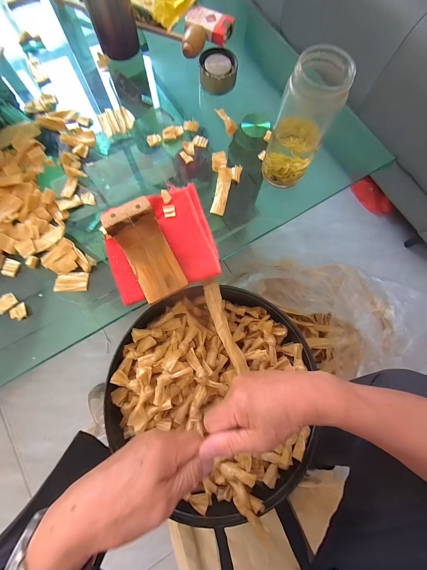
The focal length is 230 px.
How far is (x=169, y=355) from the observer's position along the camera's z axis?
352mm

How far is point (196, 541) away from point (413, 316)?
0.896 metres

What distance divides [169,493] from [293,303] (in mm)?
564

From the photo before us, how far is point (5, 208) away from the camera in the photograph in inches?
13.18

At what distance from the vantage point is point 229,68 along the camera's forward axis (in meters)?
0.399

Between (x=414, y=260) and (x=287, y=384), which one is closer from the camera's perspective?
(x=287, y=384)

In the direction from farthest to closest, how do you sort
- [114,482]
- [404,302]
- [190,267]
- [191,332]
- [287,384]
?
1. [404,302]
2. [191,332]
3. [190,267]
4. [287,384]
5. [114,482]

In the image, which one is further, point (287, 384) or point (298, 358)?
point (298, 358)

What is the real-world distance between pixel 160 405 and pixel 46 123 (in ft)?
1.625

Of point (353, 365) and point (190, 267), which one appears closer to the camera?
point (190, 267)

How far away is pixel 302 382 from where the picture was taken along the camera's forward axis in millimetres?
245

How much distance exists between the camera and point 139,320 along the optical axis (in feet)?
1.194

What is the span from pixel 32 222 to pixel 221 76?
0.394 m

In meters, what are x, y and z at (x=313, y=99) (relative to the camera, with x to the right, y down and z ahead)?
(0.111, -0.205, 0.255)

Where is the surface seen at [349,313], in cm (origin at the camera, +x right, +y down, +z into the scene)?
(39.4, 8.1, 66.6)

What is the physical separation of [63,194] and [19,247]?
0.101m

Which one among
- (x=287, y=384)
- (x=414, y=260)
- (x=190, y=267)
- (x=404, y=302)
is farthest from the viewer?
(x=414, y=260)

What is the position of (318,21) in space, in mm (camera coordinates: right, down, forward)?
(303, -757, 663)

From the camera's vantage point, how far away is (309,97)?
25.4cm

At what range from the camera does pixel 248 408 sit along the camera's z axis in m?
0.233

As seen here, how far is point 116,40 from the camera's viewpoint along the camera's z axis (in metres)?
0.410

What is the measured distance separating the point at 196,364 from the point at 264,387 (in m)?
0.133

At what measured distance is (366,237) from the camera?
2.779ft
